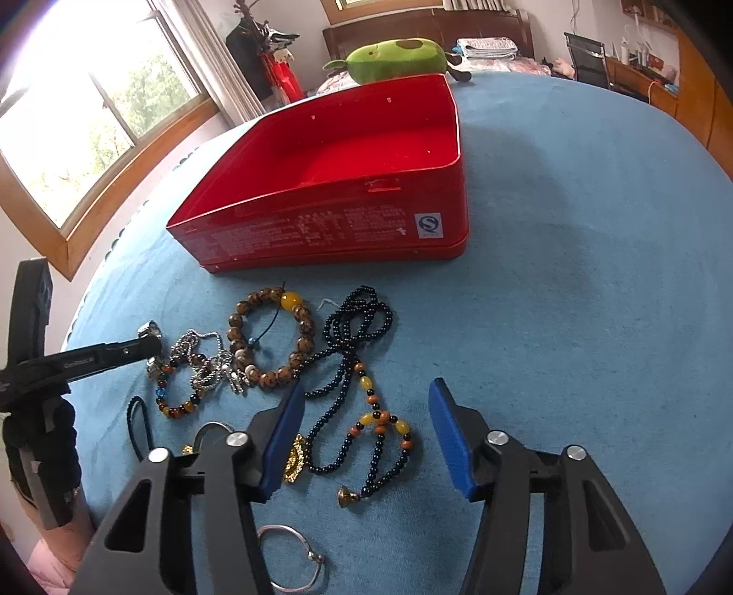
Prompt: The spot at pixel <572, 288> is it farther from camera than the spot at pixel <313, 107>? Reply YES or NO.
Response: NO

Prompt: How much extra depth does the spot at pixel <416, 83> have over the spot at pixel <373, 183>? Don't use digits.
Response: one hundred two millimetres

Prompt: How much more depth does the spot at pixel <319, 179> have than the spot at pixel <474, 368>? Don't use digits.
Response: one hundred thirty-seven millimetres

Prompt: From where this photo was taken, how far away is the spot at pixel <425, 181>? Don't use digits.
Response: one hundred twenty-seven millimetres

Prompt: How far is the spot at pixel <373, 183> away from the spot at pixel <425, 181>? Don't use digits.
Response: twenty-seven millimetres

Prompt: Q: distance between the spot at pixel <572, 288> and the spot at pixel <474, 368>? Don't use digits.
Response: eighty-two millimetres

